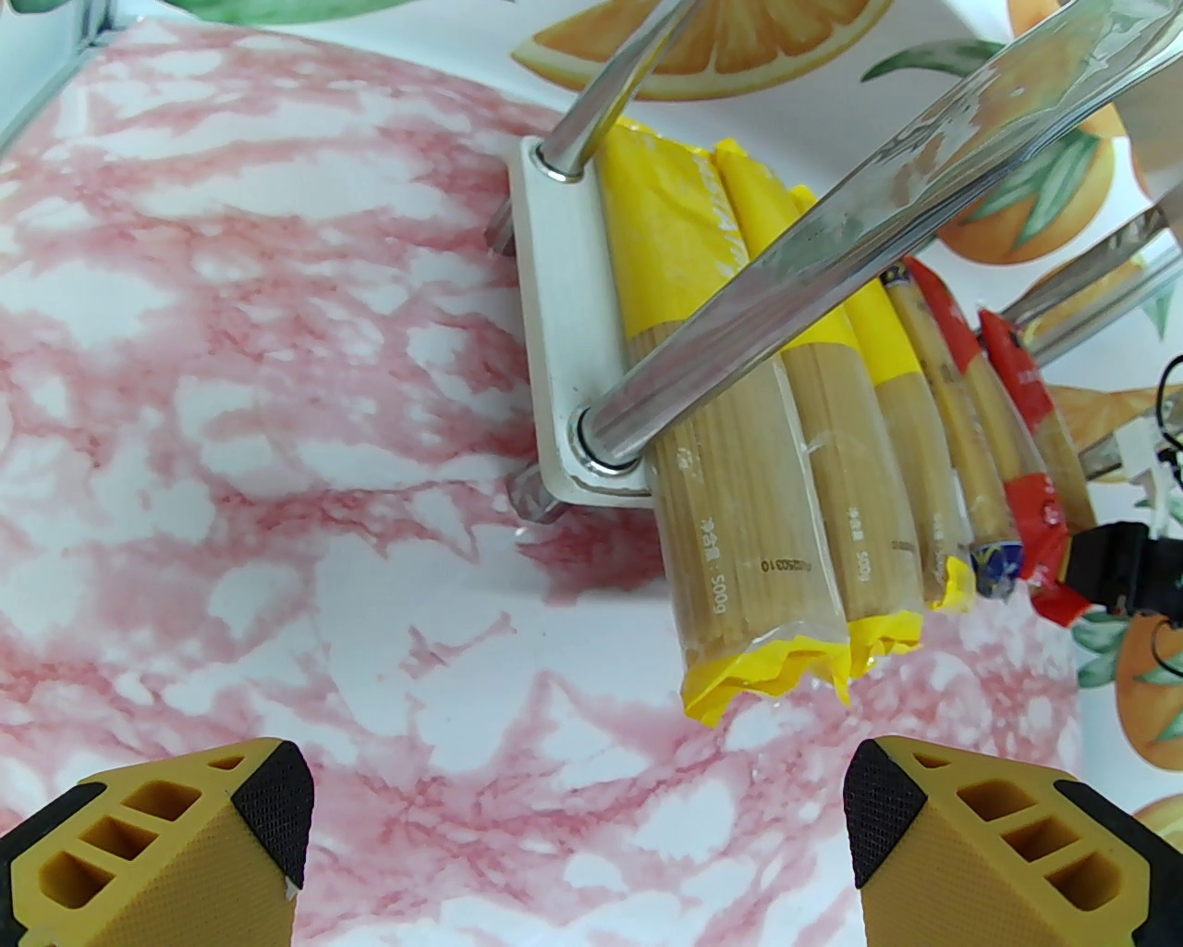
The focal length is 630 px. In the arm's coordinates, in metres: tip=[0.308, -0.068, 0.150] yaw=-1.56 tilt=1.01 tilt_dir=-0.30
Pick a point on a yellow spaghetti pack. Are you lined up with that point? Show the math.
Yellow spaghetti pack: pixel (758, 613)
Spot straight below the gripper: (374, 759)
Gap right in the image ≈ 0.095 m
Gap up in the image ≈ 0.044 m
Image right, in the arm's axes = (cos(yaw), sin(yaw)) = (cos(-1.56), sin(-1.56)) = (0.011, -1.000)
Image up, in the arm's axes = (-sin(yaw), cos(yaw)) = (1.000, 0.011)
Move = gap right × image right + gap up × image up = 0.095 × (0.011, -1.000) + 0.044 × (1.000, 0.011) = (0.045, -0.095) m
Goal = tip + move = (0.308, -0.068) + (0.045, -0.095) = (0.353, -0.163) m
Length of the move = √(0.045² + (-0.095)²) = 0.105 m
Lined up (within 0.02 m)? 0.105 ≥ 0.02, so no
